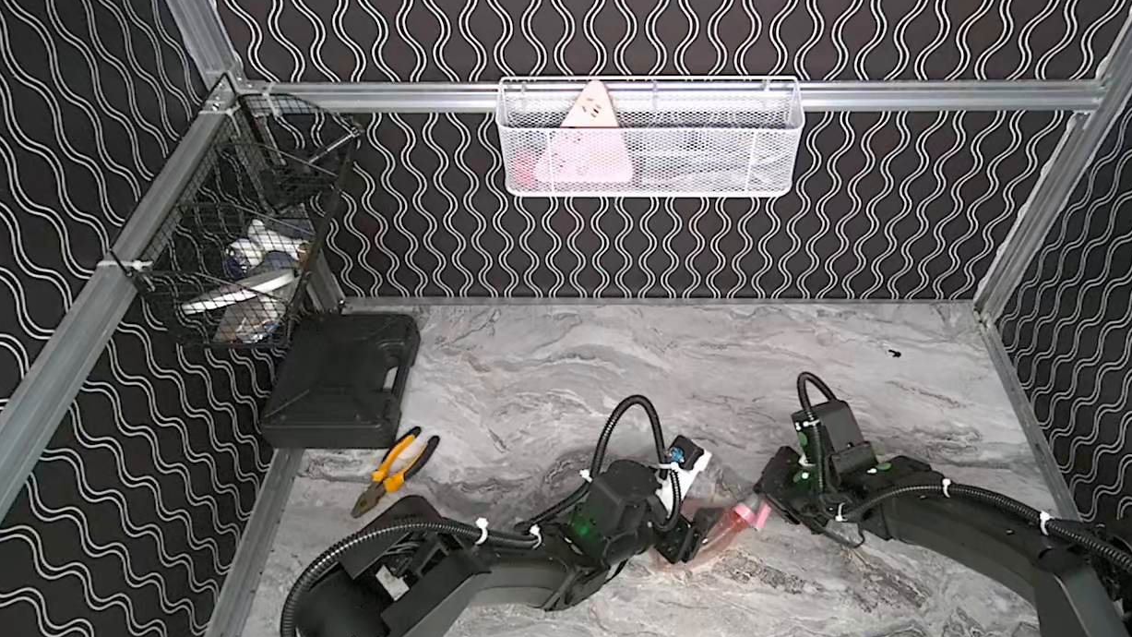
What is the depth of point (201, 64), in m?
0.900
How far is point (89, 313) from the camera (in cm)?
67.3
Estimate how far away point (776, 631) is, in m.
0.873
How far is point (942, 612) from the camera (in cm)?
88.7
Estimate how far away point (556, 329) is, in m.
1.200
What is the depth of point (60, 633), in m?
0.667
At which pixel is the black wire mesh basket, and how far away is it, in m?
(229, 260), 0.859 m
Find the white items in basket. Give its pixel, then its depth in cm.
(264, 262), 88.1 cm
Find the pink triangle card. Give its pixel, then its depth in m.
(586, 145), 0.916 m
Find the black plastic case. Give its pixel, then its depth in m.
(342, 378), 1.058 m
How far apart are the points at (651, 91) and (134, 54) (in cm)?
60.9
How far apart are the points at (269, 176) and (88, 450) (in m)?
0.437
